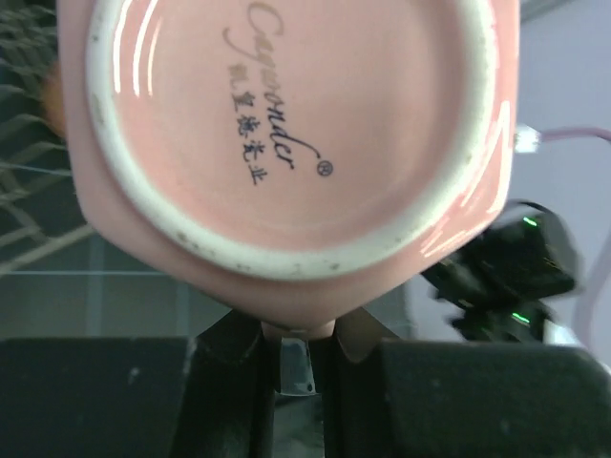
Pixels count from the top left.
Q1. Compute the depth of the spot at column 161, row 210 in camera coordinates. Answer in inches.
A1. About 2.6 inches from the camera.

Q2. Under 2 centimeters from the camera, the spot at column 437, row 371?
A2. no

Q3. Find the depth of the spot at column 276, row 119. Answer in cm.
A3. 7.1 centimeters.

